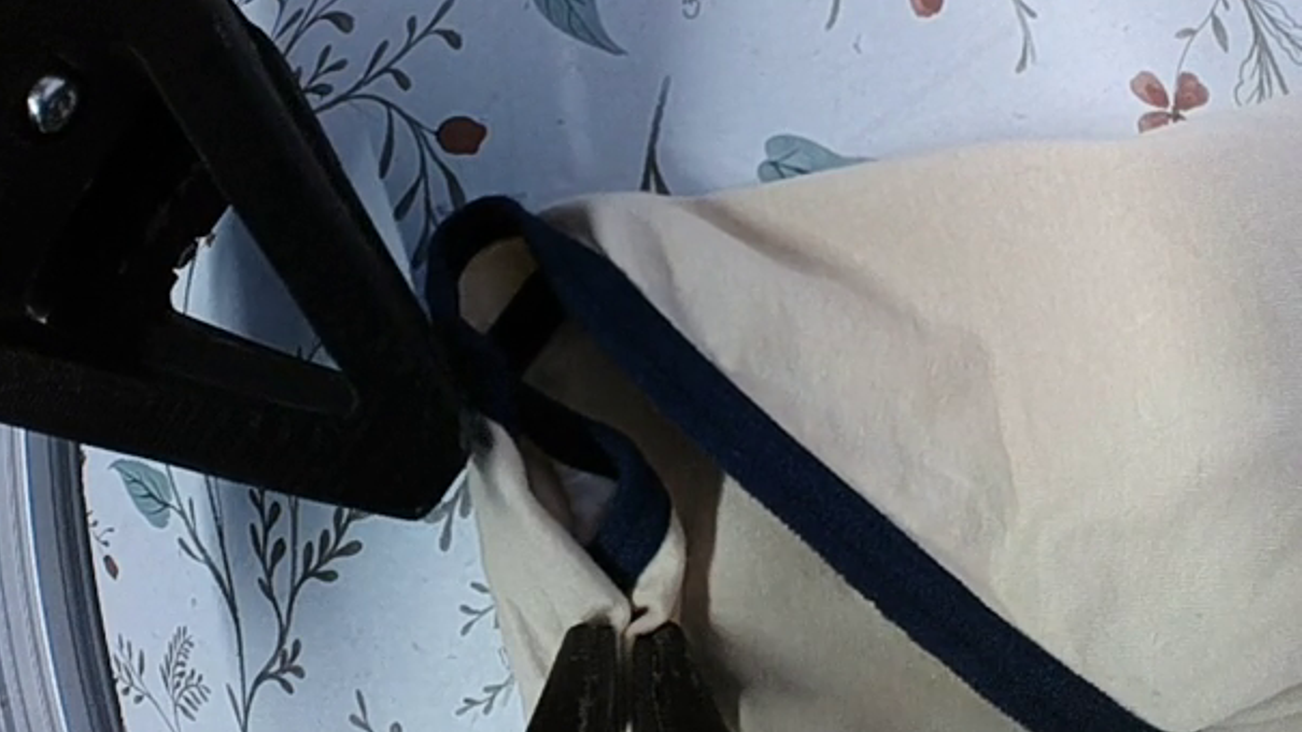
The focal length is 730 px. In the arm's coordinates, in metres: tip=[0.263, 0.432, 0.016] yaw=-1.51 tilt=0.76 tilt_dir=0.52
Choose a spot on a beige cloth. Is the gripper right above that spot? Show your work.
Beige cloth: at (958, 412)
Going straight down, the gripper lands at: (642, 640)
Gap right in the image ≈ 0.046 m
Gap up in the image ≈ 0.031 m
Image right, in the arm's axes = (cos(yaw), sin(yaw)) = (cos(-1.51), sin(-1.51)) = (0.061, -0.998)
Image up, in the arm's axes = (-sin(yaw), cos(yaw)) = (0.998, 0.061)
Move = gap right × image right + gap up × image up = 0.046 × (0.061, -0.998) + 0.031 × (0.998, 0.061) = (0.034, -0.044) m
New position = tip + move = (0.263, 0.432) + (0.034, -0.044) = (0.297, 0.388) m
Length of the move = √(0.034² + (-0.044)²) = 0.056 m
Lined up (within 0.02 m)? 0.056 ≥ 0.02, so no
